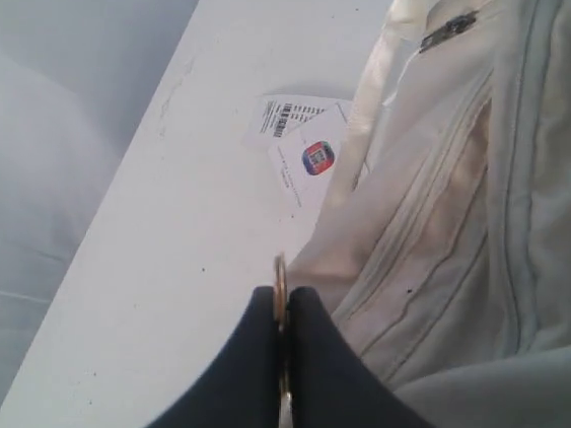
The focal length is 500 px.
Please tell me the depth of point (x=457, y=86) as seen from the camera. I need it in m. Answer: 0.242 m
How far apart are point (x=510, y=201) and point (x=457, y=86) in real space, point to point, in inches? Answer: 3.0 in
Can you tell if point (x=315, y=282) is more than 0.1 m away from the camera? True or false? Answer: true
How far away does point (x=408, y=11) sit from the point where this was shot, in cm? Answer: 30.2 cm
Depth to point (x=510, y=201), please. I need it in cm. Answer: 19.1 cm
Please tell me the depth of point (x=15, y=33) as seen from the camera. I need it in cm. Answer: 47.0 cm
